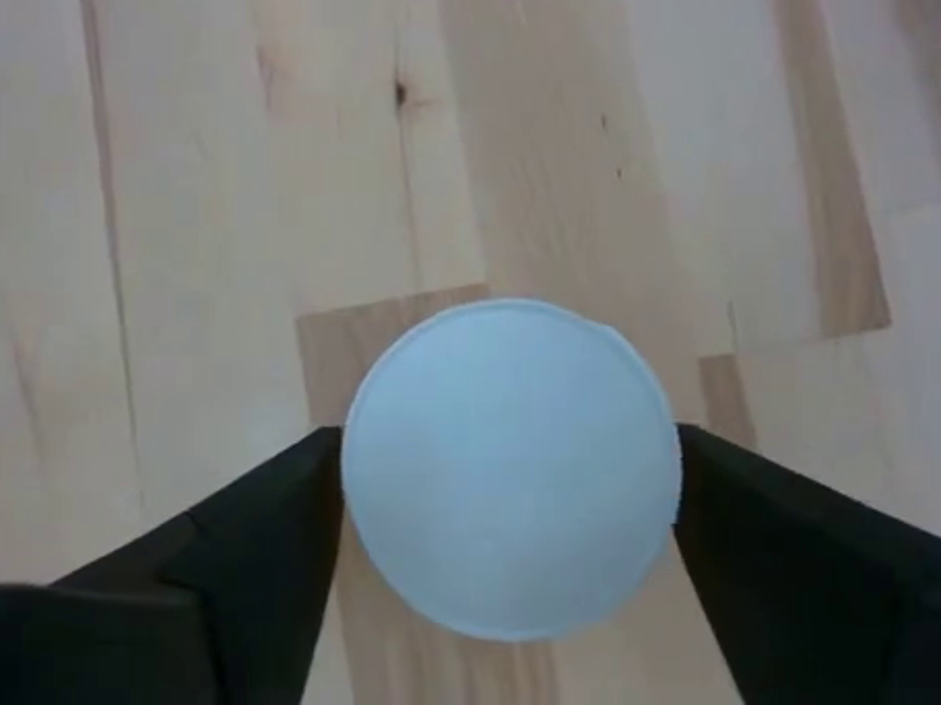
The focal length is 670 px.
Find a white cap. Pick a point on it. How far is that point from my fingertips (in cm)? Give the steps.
Where the fingertips would meet: pixel (504, 457), depth ≈ 11.0 cm
White cap: pixel (514, 471), depth ≈ 8.7 cm
Forward = object depth - fingertip depth = 8.7 - 11.0 = -2.3 cm
Right of the fingertips ≈ -0.1 cm
Down from the fingertips ≈ -0.2 cm
Straight-line distance = √(forward² + right² + down²) = √((-2.3)² + (-0.1)² + (-0.2)²) = 2.3 cm
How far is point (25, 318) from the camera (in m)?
0.164
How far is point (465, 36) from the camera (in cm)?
16.1
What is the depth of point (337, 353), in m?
0.158
